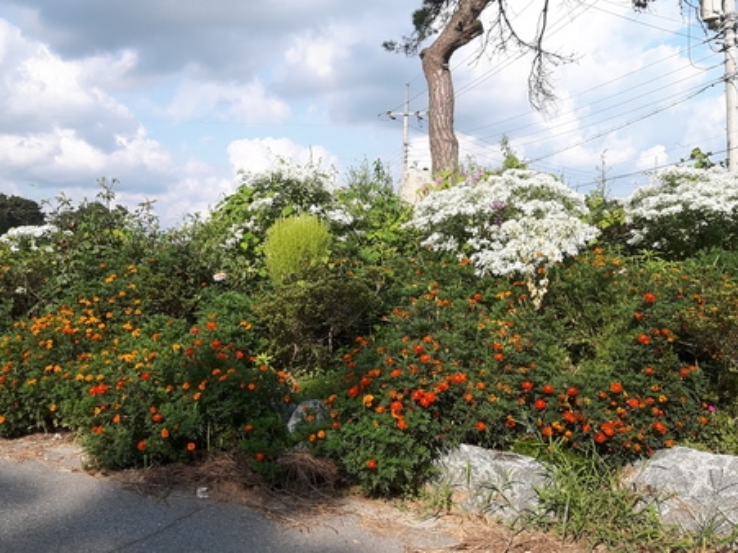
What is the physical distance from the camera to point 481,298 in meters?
5.54

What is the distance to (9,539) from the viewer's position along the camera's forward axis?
332 cm

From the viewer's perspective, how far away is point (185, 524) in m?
3.61

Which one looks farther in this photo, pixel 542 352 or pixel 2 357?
pixel 2 357

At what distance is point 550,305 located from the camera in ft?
18.2

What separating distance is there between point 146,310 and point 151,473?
82.2 inches

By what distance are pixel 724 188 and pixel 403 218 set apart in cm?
316

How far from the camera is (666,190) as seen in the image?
705 cm

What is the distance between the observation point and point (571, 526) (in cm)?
360

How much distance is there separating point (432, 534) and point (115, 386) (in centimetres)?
226

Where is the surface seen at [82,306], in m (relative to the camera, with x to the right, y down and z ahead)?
(-2.55, 0.27, 6.07)

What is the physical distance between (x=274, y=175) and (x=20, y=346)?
3646 mm

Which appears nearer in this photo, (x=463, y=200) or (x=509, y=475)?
(x=509, y=475)

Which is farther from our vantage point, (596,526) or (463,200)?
(463,200)

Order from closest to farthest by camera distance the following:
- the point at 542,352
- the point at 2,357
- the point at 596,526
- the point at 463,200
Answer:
the point at 596,526 → the point at 542,352 → the point at 2,357 → the point at 463,200

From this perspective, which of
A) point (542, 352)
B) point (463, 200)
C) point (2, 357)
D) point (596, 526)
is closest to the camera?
point (596, 526)

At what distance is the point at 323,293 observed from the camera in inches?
216

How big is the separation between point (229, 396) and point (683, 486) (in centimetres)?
261

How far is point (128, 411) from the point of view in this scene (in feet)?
14.2

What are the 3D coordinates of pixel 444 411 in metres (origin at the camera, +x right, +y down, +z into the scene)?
(0.43, 0.78, 4.07)

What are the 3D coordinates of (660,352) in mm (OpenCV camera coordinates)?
(1776, 465, 4389)

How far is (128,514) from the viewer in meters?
3.70

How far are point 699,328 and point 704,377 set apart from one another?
0.34 m
